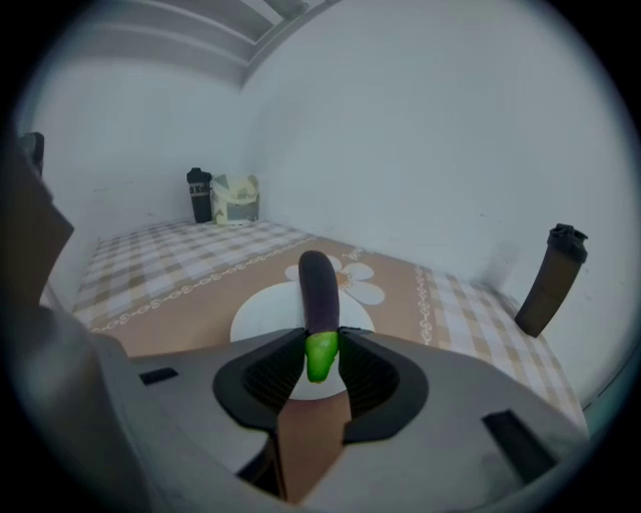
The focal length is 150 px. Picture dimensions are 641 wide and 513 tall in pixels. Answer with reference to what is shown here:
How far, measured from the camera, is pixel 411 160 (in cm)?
40.8

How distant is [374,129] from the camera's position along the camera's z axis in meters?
0.430

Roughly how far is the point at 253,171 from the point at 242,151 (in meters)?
0.166

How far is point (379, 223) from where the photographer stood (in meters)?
0.489

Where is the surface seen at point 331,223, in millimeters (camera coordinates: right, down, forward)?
(35, -113, 557)

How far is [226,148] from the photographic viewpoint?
595 millimetres

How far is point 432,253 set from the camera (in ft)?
1.436

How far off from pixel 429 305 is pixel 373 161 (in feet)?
1.533

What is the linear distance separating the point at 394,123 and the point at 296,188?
0.442 meters

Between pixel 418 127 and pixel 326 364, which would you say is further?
pixel 418 127

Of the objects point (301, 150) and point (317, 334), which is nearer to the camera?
point (317, 334)

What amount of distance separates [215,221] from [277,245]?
35.1 centimetres

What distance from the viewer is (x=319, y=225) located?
0.575 m

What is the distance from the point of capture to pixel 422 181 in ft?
1.342

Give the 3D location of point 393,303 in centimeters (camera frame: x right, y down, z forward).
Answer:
(14.2, 9.7, 27.6)

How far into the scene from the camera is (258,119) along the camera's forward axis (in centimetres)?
61.0

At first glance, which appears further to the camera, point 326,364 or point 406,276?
point 406,276
